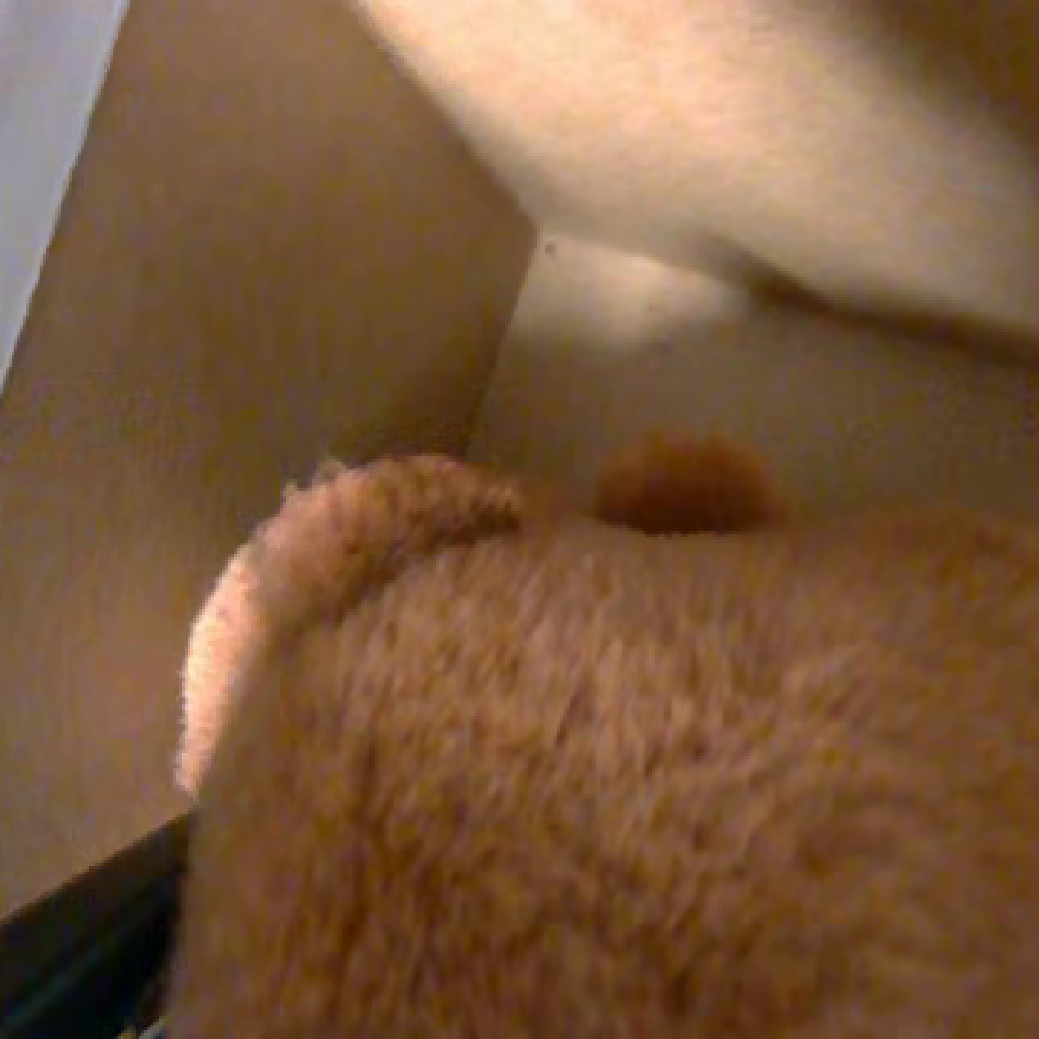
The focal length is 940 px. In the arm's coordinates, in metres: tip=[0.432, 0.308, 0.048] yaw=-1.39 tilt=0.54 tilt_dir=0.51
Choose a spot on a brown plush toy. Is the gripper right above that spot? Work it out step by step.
Brown plush toy: at (645, 783)
Spot straight below the gripper: (639, 859)
Offset right in the image ≈ 0.009 m
Offset up in the image ≈ 0.015 m
Image right, in the arm's axes = (cos(yaw), sin(yaw)) = (cos(-1.39), sin(-1.39)) = (0.180, -0.984)
Image up, in the arm's axes = (-sin(yaw), cos(yaw)) = (0.984, 0.180)
Move = offset right × image right + offset up × image up = 0.009 × (0.180, -0.984) + 0.015 × (0.984, 0.180) = (0.016, -0.006) m
New position = tip + move = (0.432, 0.308) + (0.016, -0.006) = (0.448, 0.302) m
Length of the move = √(0.016² + (-0.006)²) = 0.017 m
Lined up (within 0.02 m)? 0.017 < 0.02, so yes
